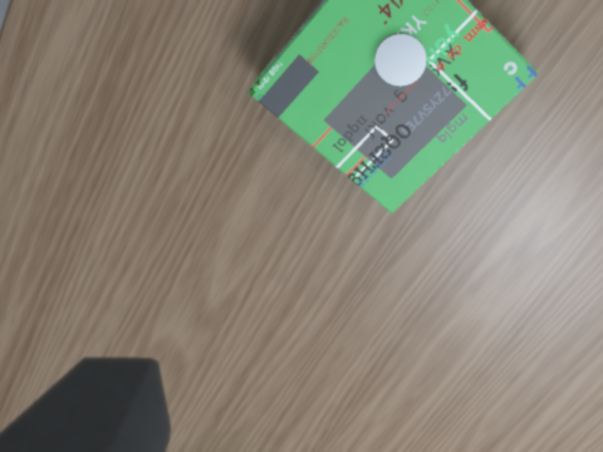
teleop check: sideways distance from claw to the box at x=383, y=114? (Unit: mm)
8 mm left
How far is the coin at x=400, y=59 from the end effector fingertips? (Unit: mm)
around 168 mm
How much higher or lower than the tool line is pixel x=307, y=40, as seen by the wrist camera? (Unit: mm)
7 mm up
